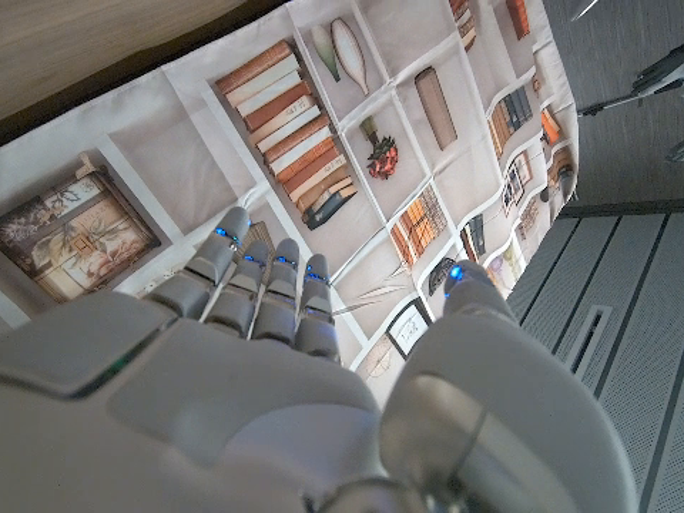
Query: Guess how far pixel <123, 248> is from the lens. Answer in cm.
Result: 41.1 cm
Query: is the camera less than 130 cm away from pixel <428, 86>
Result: yes
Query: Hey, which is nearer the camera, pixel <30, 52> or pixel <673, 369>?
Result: pixel <30, 52>
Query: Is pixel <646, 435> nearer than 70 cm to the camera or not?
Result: no
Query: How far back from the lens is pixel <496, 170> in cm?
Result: 85.5 cm
